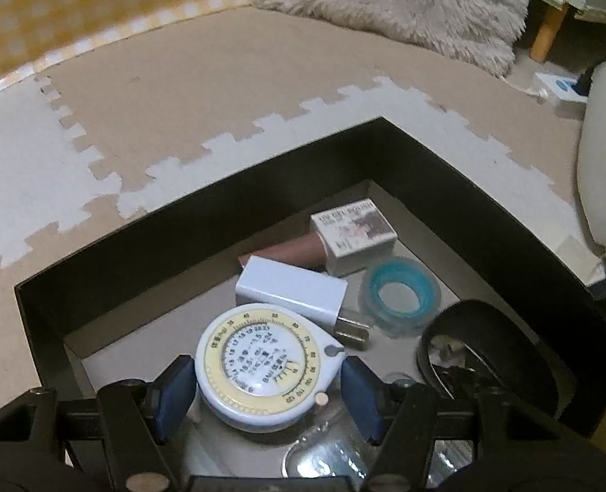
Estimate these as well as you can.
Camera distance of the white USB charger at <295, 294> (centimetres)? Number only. 17.2
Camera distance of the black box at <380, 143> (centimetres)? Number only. 21.7
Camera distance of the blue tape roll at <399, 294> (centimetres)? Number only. 21.5
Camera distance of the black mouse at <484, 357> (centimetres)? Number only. 16.4
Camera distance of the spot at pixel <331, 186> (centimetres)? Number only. 22.6
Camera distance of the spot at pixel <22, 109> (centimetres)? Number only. 33.3
